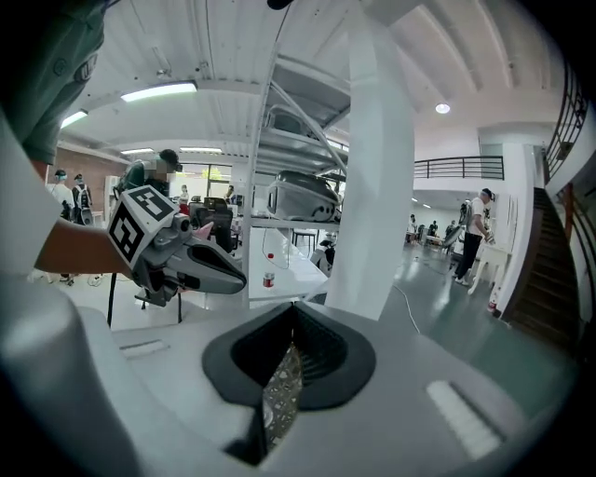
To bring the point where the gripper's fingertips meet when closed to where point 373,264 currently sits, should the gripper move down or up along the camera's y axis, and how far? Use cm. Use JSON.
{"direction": "down", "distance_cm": 6.1}

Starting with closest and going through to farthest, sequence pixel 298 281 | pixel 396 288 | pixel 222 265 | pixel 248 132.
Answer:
1. pixel 222 265
2. pixel 298 281
3. pixel 396 288
4. pixel 248 132

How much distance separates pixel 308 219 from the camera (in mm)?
695

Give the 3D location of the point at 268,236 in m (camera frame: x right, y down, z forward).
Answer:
(-0.367, 0.018, 1.924)

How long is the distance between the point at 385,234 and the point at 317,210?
1.121ft

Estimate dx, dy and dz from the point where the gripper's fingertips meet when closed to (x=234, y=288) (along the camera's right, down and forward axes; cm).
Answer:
(-7.2, 1.6, 6.2)

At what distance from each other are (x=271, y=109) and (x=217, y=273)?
814 millimetres

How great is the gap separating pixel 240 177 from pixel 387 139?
5.012 metres

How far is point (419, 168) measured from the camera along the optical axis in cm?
336.0

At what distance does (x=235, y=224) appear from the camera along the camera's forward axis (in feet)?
8.140

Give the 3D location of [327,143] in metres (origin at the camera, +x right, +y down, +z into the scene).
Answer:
(0.153, -0.435, 0.599)

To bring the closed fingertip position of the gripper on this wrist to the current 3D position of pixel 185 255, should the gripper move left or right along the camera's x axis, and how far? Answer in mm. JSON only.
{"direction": "left", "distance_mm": 134}

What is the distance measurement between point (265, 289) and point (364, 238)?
59.6cm

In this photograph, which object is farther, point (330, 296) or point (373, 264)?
point (330, 296)

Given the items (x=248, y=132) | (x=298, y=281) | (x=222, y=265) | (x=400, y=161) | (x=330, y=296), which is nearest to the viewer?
(x=222, y=265)

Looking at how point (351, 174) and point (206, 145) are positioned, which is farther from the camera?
point (206, 145)

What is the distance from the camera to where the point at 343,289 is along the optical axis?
616mm

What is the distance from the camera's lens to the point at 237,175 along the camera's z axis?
14.859 ft

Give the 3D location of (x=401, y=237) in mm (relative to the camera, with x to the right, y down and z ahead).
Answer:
(471, 10, 538)

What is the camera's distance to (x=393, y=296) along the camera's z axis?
1.256 m

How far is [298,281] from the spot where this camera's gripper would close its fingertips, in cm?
84.5

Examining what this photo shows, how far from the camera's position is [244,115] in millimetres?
2275

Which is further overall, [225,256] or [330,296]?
[330,296]

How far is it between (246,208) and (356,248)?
19.24 inches

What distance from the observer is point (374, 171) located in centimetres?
46.0

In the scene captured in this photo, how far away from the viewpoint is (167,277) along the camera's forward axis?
0.136m

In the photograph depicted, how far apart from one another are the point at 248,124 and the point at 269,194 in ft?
9.927
